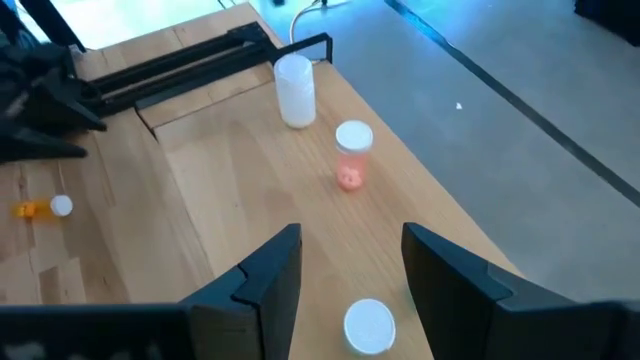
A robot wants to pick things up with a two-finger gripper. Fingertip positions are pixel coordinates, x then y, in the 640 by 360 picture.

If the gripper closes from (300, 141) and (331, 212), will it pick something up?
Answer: No

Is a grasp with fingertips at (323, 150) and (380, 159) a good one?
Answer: Yes

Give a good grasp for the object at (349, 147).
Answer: [[321, 155], [380, 164]]

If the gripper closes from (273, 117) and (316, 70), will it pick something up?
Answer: Yes

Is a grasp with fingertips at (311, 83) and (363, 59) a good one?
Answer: No

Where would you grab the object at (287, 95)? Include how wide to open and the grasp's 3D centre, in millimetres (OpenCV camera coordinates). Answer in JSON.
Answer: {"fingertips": [[266, 107], [322, 78]], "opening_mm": 62, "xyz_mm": [-29, -79, 290]}

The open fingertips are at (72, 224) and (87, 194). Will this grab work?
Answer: No

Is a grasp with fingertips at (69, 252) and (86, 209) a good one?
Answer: No

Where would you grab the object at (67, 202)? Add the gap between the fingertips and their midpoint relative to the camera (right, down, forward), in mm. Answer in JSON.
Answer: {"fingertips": [[53, 230], [73, 186]], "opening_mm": 65, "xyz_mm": [-352, 37, 426]}

